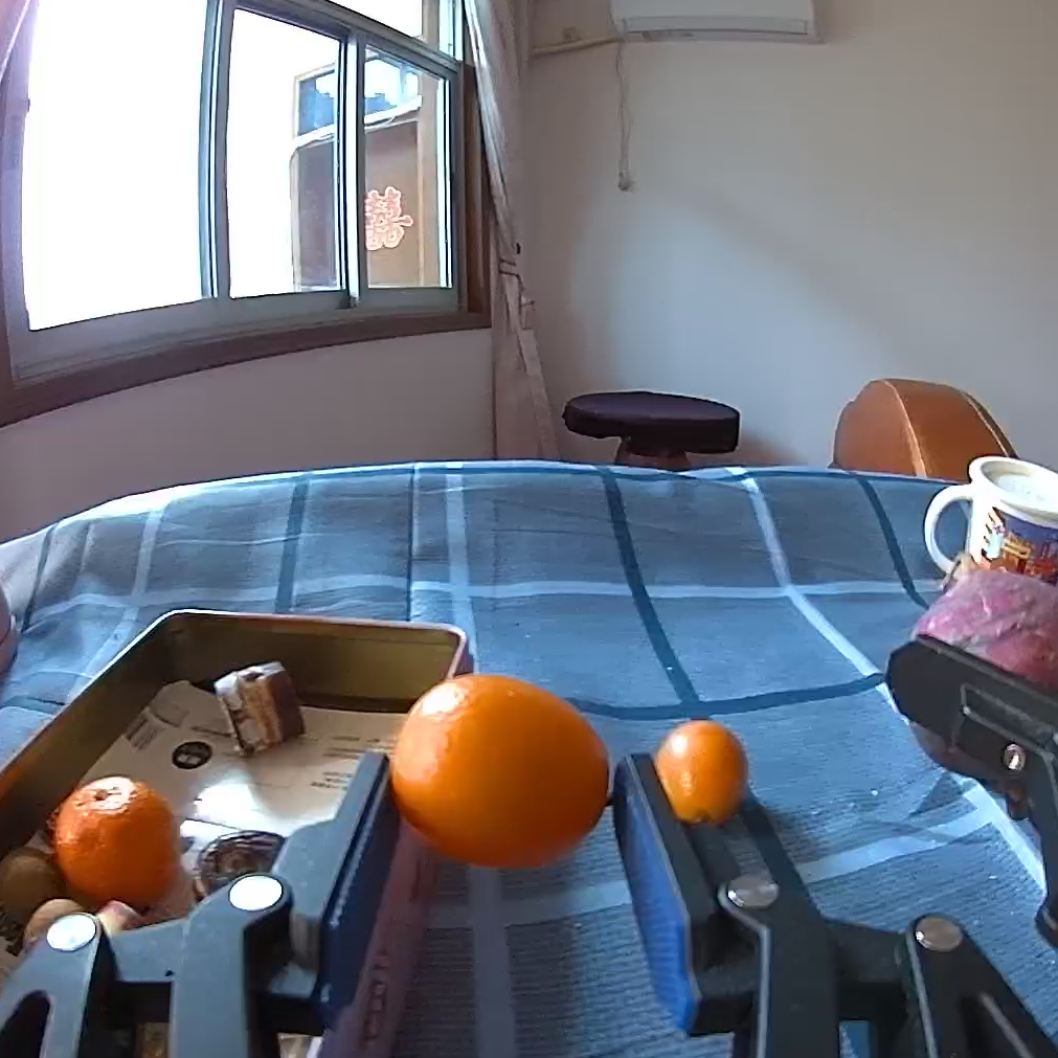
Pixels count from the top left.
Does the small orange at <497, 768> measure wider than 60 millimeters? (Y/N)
N.

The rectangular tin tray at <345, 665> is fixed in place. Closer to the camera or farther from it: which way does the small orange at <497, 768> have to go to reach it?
Farther.

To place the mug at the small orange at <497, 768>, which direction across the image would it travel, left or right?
Left.

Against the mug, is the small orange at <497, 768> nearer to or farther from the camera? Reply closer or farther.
Closer.

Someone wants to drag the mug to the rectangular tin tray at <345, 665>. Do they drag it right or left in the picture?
Left.

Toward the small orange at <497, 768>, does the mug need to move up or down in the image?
Down.

